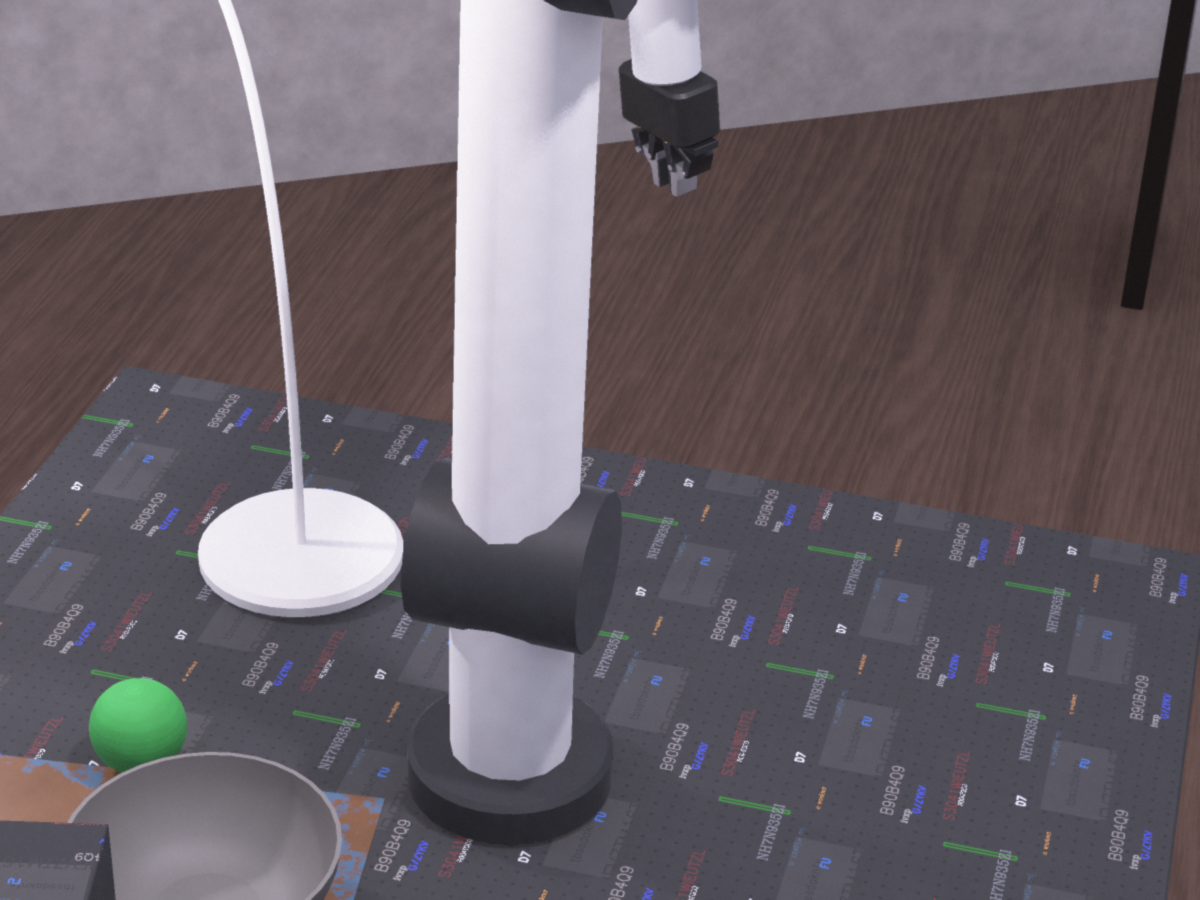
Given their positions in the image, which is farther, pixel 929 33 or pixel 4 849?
pixel 929 33

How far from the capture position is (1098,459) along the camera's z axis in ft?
12.115

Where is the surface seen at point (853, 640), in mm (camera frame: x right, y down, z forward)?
(191, 144, 1937)

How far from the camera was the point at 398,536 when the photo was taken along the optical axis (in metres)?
2.004

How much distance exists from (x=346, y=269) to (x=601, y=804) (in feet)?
7.931

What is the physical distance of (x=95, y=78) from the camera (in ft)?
13.524

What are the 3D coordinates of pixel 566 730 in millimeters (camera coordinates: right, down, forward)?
(-23, 191, 1748)

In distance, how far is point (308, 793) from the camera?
1.688 meters

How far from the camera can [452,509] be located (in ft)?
5.402

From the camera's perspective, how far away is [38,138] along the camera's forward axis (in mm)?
4147

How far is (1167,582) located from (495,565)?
0.637m

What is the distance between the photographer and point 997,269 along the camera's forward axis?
13.624ft

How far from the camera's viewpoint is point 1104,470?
12.038 feet

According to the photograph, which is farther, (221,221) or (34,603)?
(221,221)

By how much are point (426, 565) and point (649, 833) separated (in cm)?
25.9

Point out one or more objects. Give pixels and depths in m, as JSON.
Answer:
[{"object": "ball", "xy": [137, 724], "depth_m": 1.742}]

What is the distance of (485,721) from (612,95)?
2840mm

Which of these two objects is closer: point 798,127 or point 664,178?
point 664,178
